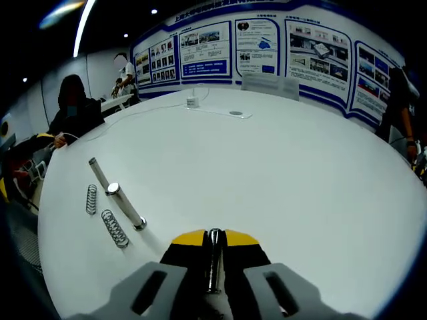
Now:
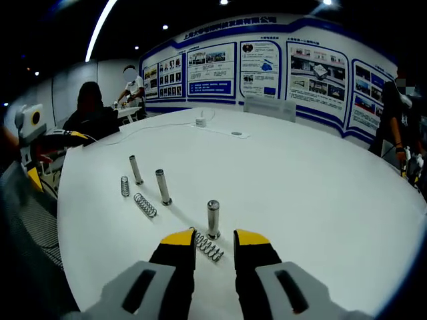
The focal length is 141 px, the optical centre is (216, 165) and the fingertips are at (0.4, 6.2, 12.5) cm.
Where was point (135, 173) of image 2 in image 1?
[100, 181]
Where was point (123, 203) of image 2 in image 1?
[90, 221]
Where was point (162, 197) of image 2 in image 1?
[132, 219]
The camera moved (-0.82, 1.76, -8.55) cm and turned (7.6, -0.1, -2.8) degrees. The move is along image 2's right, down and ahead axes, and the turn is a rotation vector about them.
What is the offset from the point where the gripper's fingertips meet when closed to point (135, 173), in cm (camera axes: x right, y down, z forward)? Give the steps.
Match in image 1: (100, 181)
Lens distortion: too large to triangulate
Estimated depth ≈ 22.7 cm
Right of the camera ≈ -14.8 cm
Down from the camera ≈ 1.4 cm
From the fingertips = (right, down, depth) - fingertips = (-14.8, 1.4, 22.7) - (0.4, 6.2, 12.5) = (-15.2, -4.8, 10.2) cm
Would the fingertips close on that exact spot? no
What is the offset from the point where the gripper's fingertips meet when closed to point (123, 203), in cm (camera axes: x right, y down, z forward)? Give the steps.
Match in image 1: (90, 221)
Lens distortion: too large to triangulate
Estimated depth ≈ 19.2 cm
Right of the camera ≈ -15.5 cm
Down from the camera ≈ 6.3 cm
From the fingertips = (right, down, depth) - fingertips = (-15.5, 6.3, 19.2) - (0.4, 6.2, 12.5) = (-15.9, 0.1, 6.7) cm
Would the fingertips close on that exact spot? no
